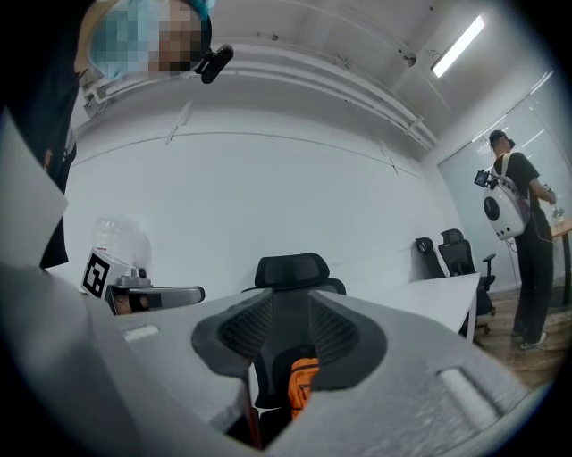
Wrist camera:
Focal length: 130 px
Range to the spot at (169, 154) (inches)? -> 30.2
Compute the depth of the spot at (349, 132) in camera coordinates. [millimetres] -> 1499
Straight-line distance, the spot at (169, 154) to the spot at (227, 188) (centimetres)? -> 60.4
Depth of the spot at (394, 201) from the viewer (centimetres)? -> 124.8
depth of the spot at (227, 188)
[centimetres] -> 80.4
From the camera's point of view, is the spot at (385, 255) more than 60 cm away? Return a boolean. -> True
